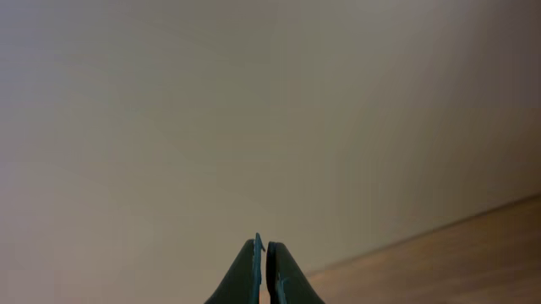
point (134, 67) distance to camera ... 36.6 centimeters
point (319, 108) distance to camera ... 42.2 centimeters
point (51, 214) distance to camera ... 44.2 centimeters
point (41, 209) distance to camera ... 43.6 centimeters
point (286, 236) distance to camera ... 53.5 centimeters
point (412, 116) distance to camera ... 44.9 centimeters
